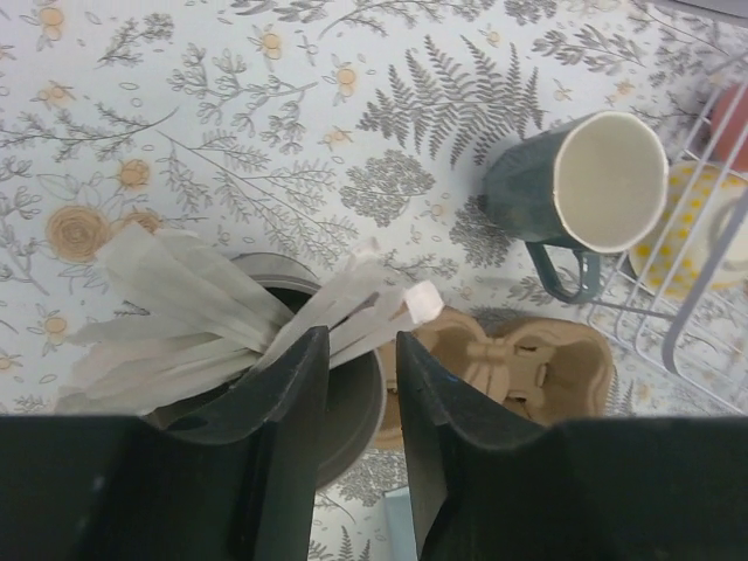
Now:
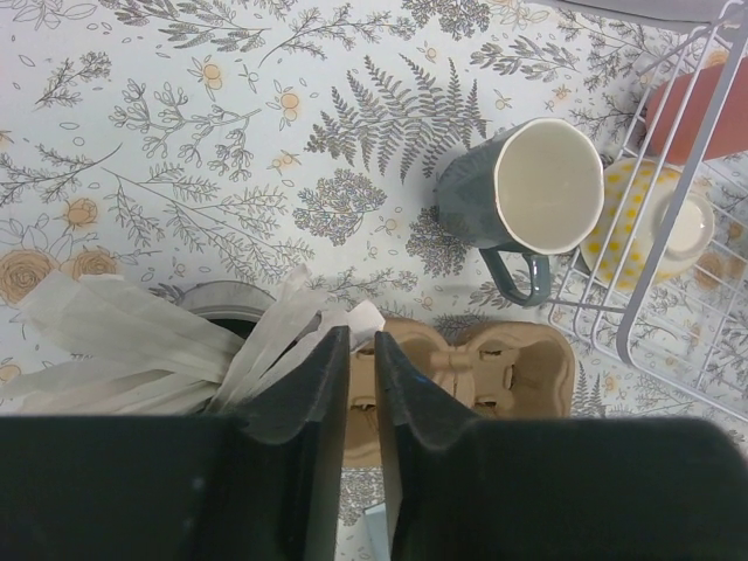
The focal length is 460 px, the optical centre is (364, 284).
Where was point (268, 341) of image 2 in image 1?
[322, 314]
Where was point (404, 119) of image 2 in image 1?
[460, 104]
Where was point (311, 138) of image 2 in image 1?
[364, 116]
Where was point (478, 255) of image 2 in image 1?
[523, 248]
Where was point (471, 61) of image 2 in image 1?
[533, 48]
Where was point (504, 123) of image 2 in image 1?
[561, 115]
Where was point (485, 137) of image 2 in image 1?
[541, 128]
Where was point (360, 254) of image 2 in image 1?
[403, 237]
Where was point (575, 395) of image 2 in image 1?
[607, 400]
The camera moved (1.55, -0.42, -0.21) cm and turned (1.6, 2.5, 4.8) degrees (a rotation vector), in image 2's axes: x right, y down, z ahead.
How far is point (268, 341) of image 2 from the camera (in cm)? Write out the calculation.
Same point in image 1: (322, 314)
Lens distortion: small
Corrected for the turn = (322, 314) rotated by (-1.6, -2.5, -4.8) degrees = (305, 331)
Parallax in x = 305 - 268 = 37 px
Pixels from centre = 305 - 364 = -59 px
Depth = (focal length * move right - pixels from centre * move ahead) / parallax = (460 * 1.55 - (-59) * (-0.21)) / 37 = (713 - 12.39) / 37 = 700.61 / 37 = 18.9 cm
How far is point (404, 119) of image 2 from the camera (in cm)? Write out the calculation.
Same point in image 1: (460, 104)
Lens distortion: small
Corrected for the turn = (460, 104) rotated by (-1.6, -2.5, -4.8) degrees = (424, 113)
Parallax in x = 424 - 404 = 20 px
Pixels from centre = 424 - 364 = 60 px
Depth = (focal length * move right - pixels from centre * move ahead) / parallax = (460 * 1.55 - 60 * (-0.21)) / 20 = (713 - (-12.6)) / 20 = 725.6 / 20 = 36.3 cm
